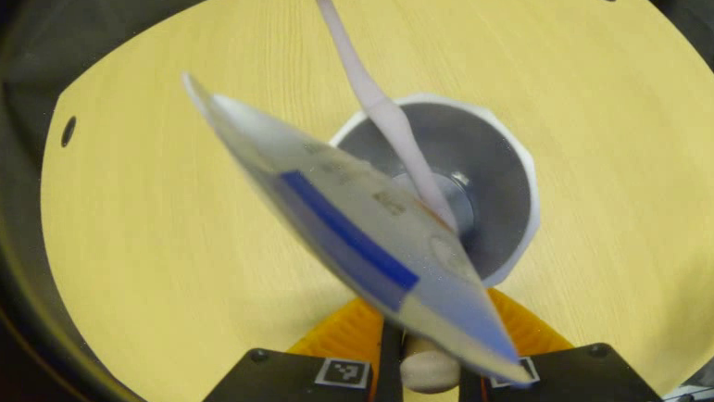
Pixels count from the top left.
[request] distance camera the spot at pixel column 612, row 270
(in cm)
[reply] 17.8
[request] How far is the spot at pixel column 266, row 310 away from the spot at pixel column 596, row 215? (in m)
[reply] 0.288
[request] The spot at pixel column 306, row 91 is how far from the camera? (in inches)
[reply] 10.0
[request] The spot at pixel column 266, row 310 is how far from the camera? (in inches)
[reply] 8.8
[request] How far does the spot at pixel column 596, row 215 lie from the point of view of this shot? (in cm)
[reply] 18.9
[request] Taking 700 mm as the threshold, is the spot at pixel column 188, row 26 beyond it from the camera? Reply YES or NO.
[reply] NO
